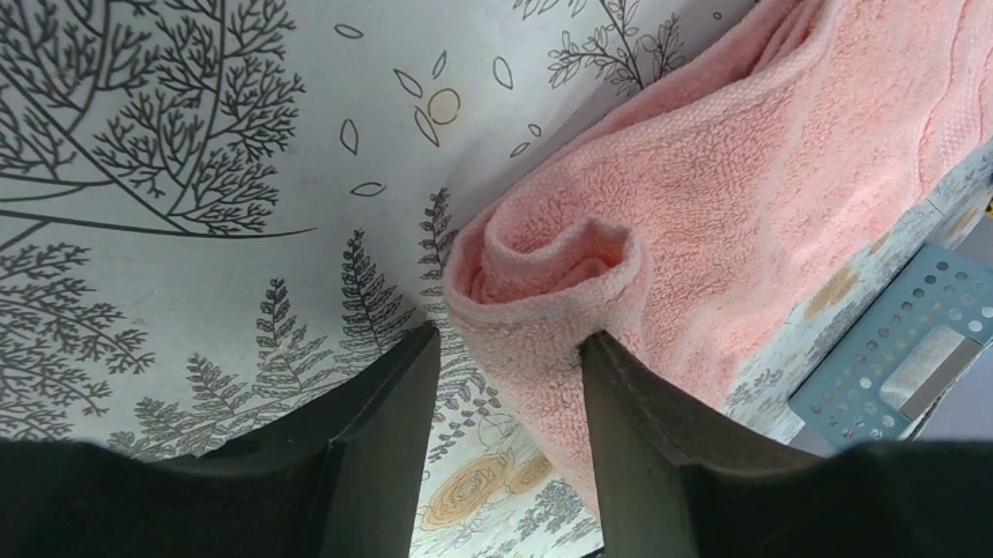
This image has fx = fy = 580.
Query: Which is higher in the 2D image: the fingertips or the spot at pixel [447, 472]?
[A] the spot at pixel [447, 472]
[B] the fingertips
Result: [B] the fingertips
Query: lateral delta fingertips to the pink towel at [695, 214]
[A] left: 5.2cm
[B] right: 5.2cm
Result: [B] right: 5.2cm
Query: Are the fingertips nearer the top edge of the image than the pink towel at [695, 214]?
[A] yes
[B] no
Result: [B] no
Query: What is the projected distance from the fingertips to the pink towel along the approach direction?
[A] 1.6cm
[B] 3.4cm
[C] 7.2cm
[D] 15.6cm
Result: [B] 3.4cm
